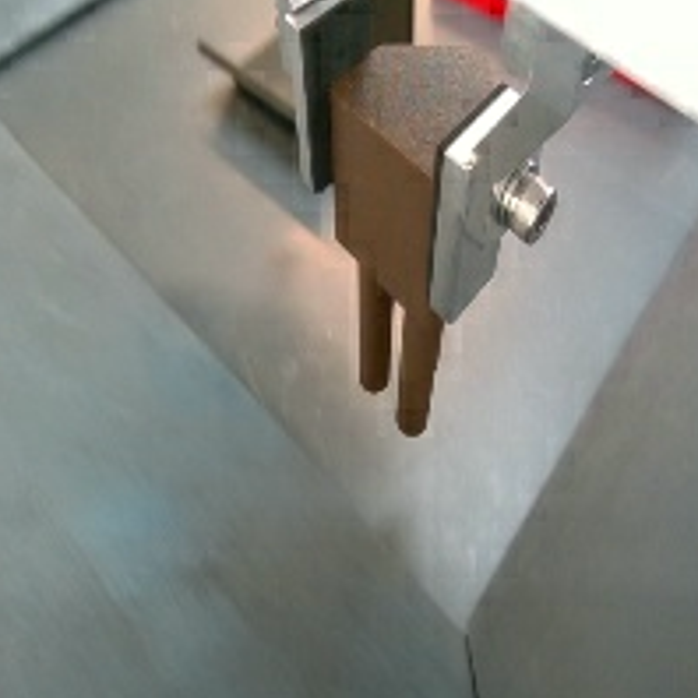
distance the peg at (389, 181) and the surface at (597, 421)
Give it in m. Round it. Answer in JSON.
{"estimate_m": 0.19}

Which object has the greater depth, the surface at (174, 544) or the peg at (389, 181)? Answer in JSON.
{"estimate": "surface at (174, 544)"}

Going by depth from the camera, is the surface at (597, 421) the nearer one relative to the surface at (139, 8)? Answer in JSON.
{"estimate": true}

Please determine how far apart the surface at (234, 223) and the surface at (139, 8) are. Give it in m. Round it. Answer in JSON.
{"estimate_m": 0.25}

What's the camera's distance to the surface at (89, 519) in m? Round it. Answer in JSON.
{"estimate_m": 0.18}

